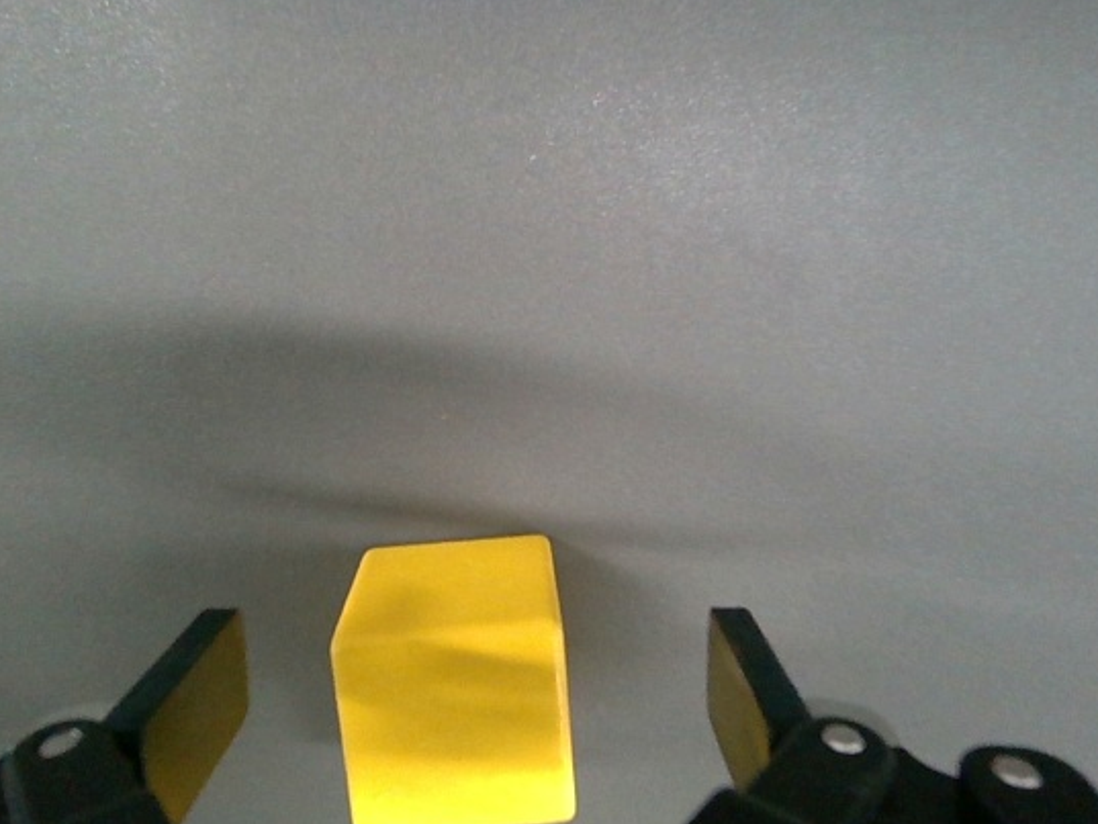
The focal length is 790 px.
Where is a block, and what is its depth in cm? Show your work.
Location: (461, 710)
Edges: (336, 697), (566, 678)
Span in the image = √((566 − 336)² + (697 − 678)²) = 231 px
True span ≈ 4.8 cm
Depth = focal length × true span ÷ span in the image = 790 × 4.8 ÷ 231 = 16.4 cm
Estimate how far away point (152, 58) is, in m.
0.192
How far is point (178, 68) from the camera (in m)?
0.192
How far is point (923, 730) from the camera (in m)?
0.229
